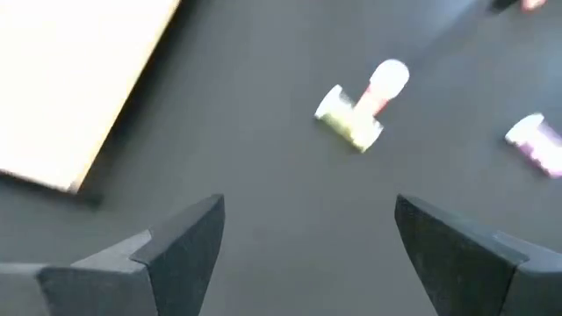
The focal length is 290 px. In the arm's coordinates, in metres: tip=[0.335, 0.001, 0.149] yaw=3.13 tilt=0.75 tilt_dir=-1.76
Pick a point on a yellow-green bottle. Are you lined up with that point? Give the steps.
Yellow-green bottle: at (349, 118)
Going straight down, the gripper lands at: (269, 247)
Error right in the image ≈ 0.075 m
Error up in the image ≈ 0.121 m
Image right, in the arm's axes = (cos(yaw), sin(yaw)) = (cos(3.13), sin(3.13)) = (-1.000, 0.012)
Image up, in the arm's axes = (-sin(yaw), cos(yaw)) = (-0.012, -1.000)
Move = error right * image right + error up * image up = 0.075 * (-1.000, 0.012) + 0.121 * (-0.012, -1.000) = (-0.076, -0.120) m
New position = tip + move = (0.335, 0.001) + (-0.076, -0.120) = (0.259, -0.119) m
Distance to move = sqrt((-0.076)^2 + (-0.120)^2) = 0.142 m
Lined up (within 0.02 m)? 0.142 >= 0.02, so no
